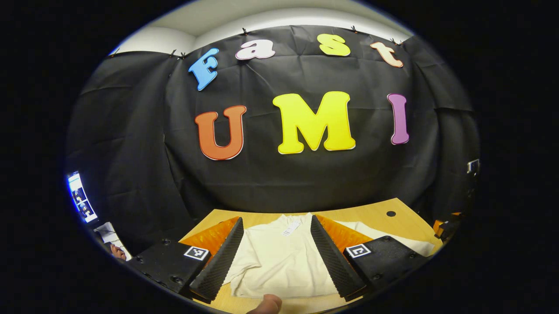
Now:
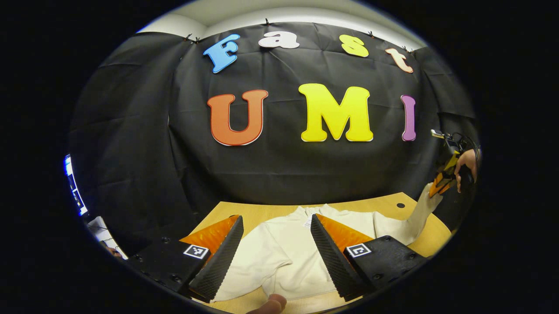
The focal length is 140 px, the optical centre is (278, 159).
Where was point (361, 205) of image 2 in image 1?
[347, 213]
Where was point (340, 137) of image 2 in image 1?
[318, 147]
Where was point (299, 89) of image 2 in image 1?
[274, 101]
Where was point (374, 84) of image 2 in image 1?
[357, 85]
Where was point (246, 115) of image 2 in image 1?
[228, 131]
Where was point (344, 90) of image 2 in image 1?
[320, 97]
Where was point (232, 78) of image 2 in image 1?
[214, 95]
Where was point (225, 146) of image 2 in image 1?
[213, 160]
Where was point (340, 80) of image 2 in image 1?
[318, 85]
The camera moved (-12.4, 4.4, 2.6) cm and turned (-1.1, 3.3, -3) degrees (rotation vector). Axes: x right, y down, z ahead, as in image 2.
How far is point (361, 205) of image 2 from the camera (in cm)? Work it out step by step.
In image 1: (347, 213)
Lens distortion: too large to triangulate
Estimated depth ≈ 55.5 cm
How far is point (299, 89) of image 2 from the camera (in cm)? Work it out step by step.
In image 1: (274, 101)
Lens distortion: too large to triangulate
Estimated depth ≈ 52.7 cm
